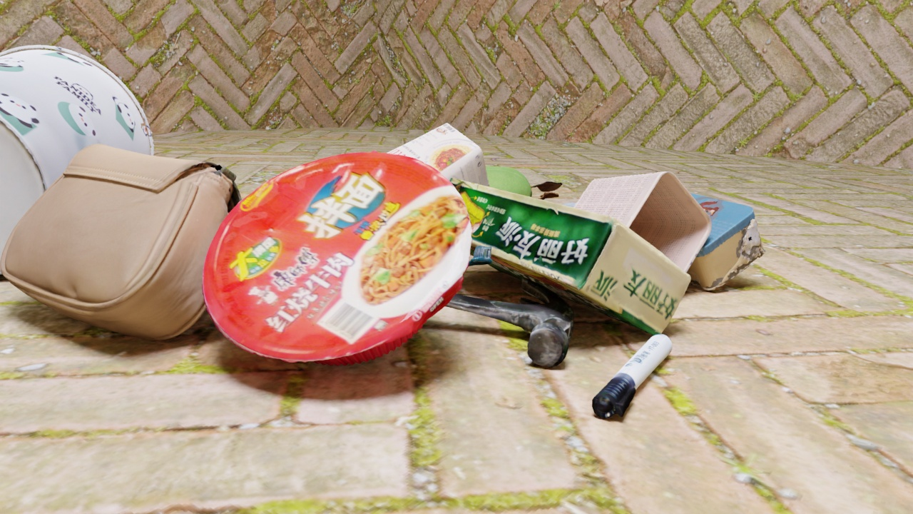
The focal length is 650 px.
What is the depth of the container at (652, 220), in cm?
66.6
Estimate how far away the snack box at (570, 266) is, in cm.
60.2
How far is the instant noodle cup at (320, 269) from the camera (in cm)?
48.1
